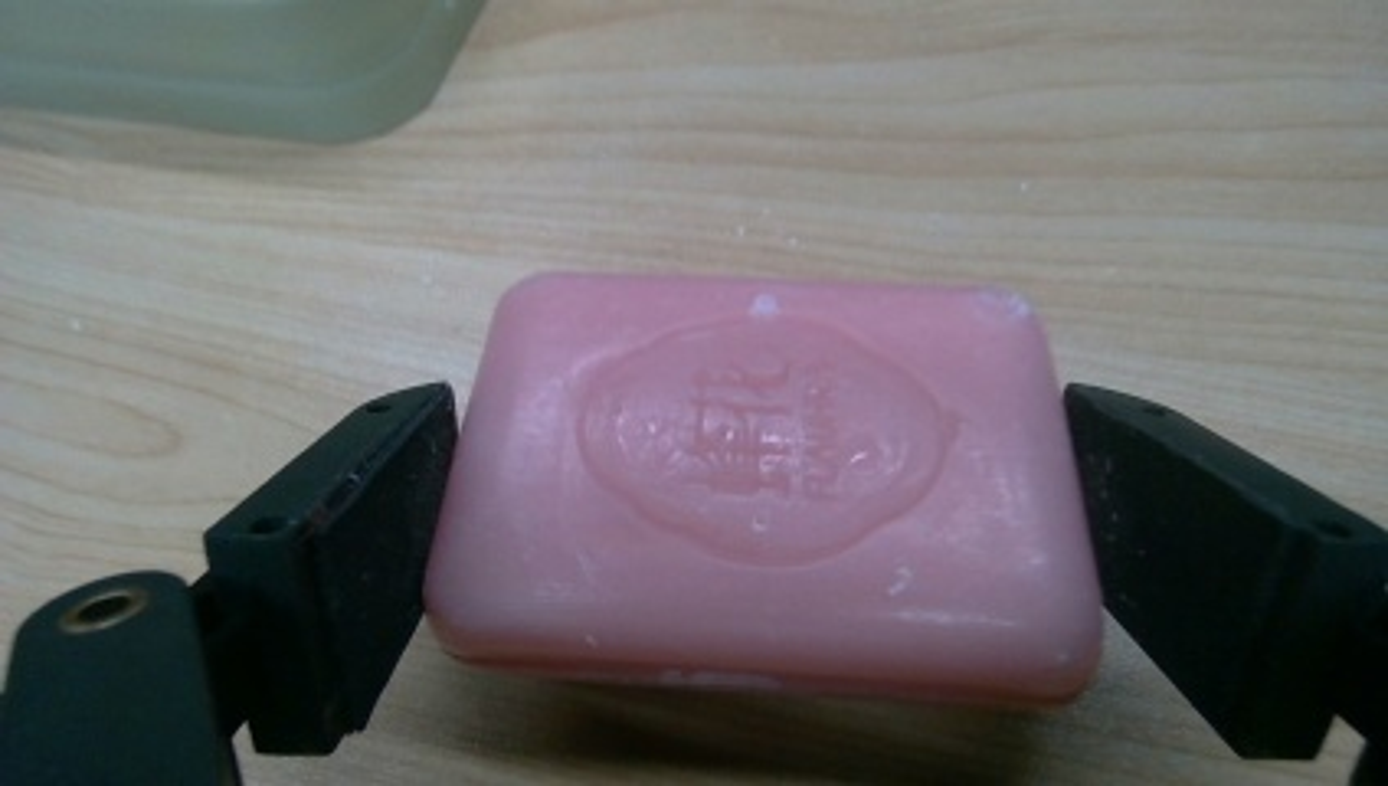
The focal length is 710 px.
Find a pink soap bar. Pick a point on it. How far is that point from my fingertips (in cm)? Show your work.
Where the fingertips would meet: at (749, 434), depth ~ 11.2 cm
Pink soap bar: at (761, 483), depth ~ 7.7 cm
Forward = object depth - fingertip depth = 7.7 - 11.2 = -3.5 cm
Right of the fingertips ~ -0.1 cm
Down from the fingertips ~ 0.3 cm
Total distance = sqrt(forward**2 + right**2 + down**2) = sqrt((-3.5)**2 + (-0.1)**2 + 0.3**2) = 3.5 cm
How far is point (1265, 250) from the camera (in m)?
0.134
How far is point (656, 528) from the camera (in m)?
0.076
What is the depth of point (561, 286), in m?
0.092
